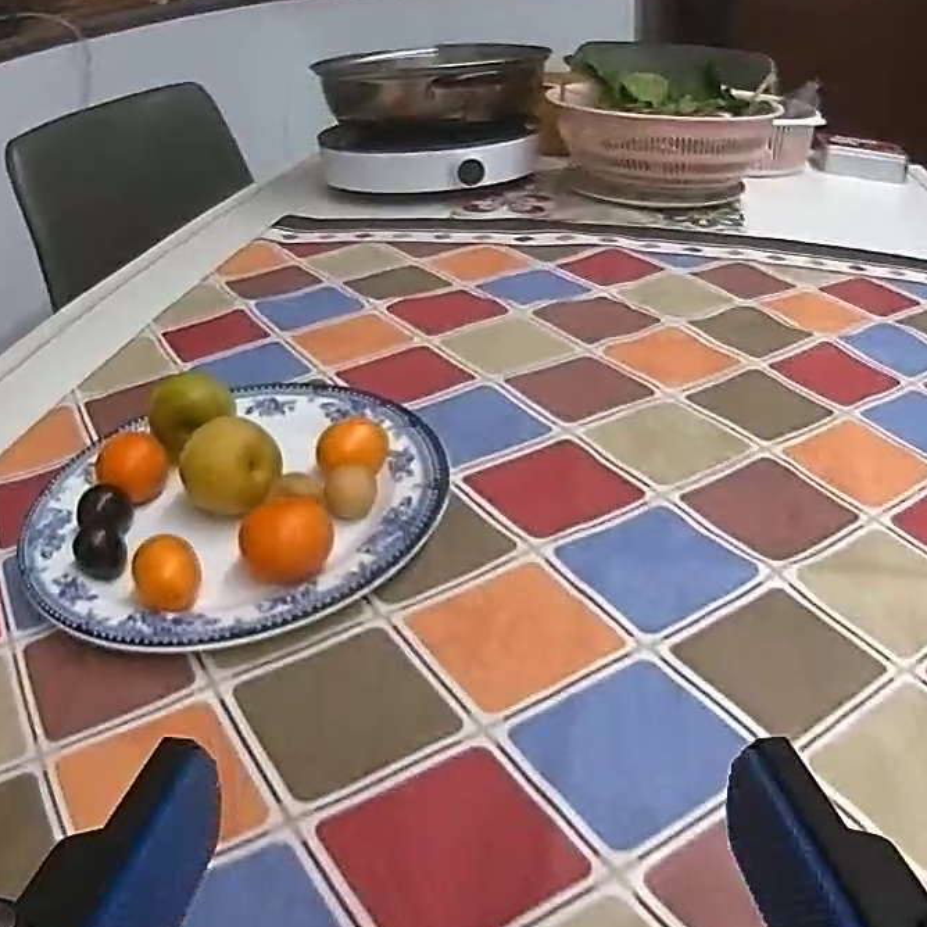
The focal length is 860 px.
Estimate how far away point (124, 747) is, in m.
0.29
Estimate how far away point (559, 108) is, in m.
0.77
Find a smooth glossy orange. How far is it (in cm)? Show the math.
Location: (287, 533)
Endpoints: (239, 541), (332, 541)
Size in the image = 332 − 239 = 93 px
Real size ≈ 4.0 cm
Depth = focal length × real size ÷ size in the image = 860 × 4.0 ÷ 93 = 37.0 cm
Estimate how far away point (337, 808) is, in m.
0.27
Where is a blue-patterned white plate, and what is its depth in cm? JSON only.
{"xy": [240, 609], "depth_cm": 34.1}
